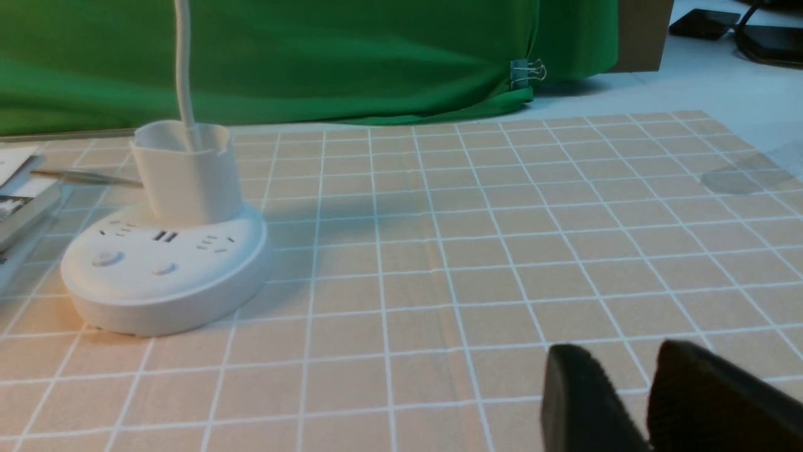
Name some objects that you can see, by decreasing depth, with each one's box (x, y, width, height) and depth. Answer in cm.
black plastic object: [669, 9, 71, 32], 92.7 cm
black plastic object: [742, 25, 61, 38], 81.8 cm
metal binder clip: [511, 59, 36, 31], 65.0 cm
green cloth: [0, 0, 617, 135], 58.7 cm
book: [0, 147, 61, 104], 42.6 cm
white round plastic device: [60, 203, 212, 133], 36.1 cm

